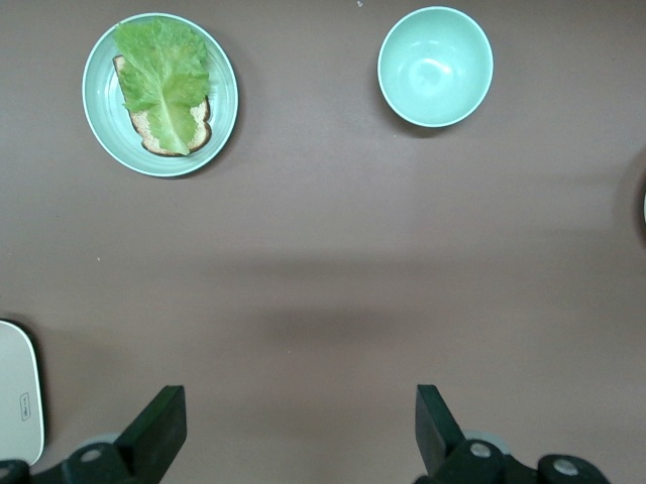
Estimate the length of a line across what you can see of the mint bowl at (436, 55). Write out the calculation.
Actual size ≈ 13.4 cm
Edge pixels: (378, 67), (493, 67)
Apparent size = 493 - 378 = 115 px
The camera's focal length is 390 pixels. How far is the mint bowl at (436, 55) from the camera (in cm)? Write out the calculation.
Distance = focal length · actual size / apparent size = 390 · 13.4 / 115 = 45.4 cm
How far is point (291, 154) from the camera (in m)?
0.517
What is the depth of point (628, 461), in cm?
57.2
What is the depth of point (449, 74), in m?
0.485
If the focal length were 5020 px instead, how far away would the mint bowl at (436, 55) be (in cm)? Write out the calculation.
Distance = focal length · actual size / apparent size = 5020 · 13.4 / 115 = 584.9 cm
